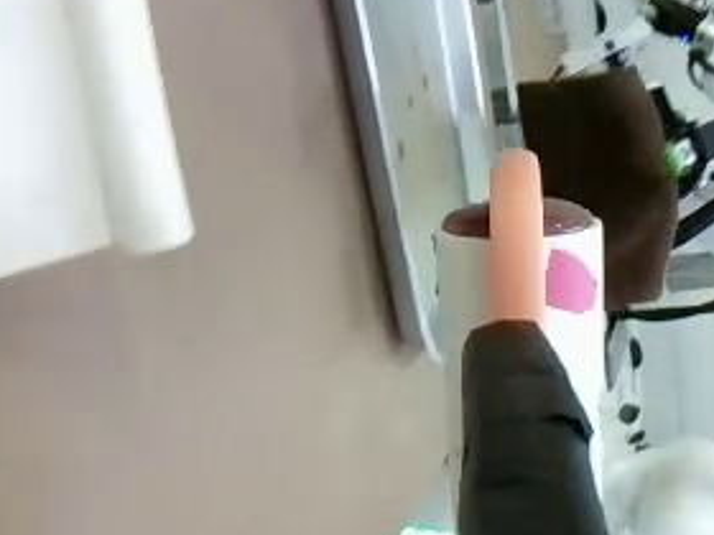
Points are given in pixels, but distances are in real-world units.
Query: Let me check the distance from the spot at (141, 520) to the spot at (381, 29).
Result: About 47.0 cm, straight-line.
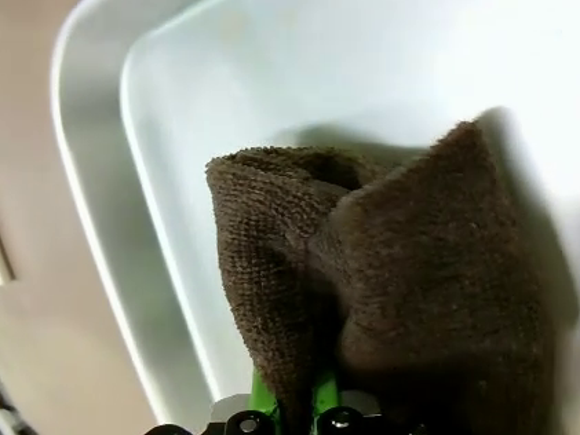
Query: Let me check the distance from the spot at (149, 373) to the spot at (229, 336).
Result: About 4.4 cm, straight-line.
